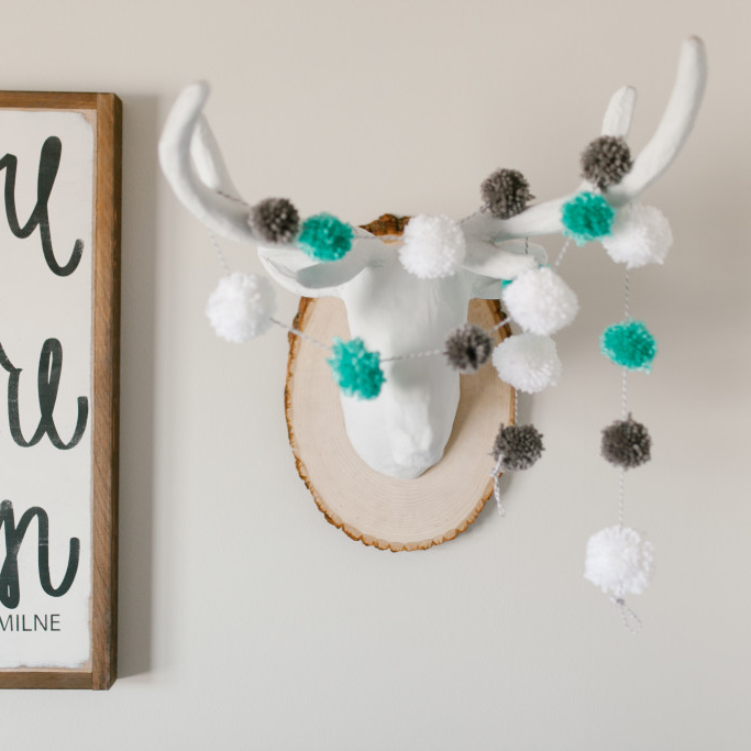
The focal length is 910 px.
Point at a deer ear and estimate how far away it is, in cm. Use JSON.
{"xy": [312, 273], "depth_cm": 74.5}
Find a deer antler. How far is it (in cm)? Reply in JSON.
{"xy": [229, 207], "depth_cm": 70.4}
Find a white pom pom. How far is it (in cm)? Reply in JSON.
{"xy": [241, 307], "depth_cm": 71.9}
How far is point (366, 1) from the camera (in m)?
0.959
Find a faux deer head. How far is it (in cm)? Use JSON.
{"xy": [402, 294], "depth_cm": 79.5}
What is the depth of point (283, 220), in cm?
70.1
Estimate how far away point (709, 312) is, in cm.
96.0
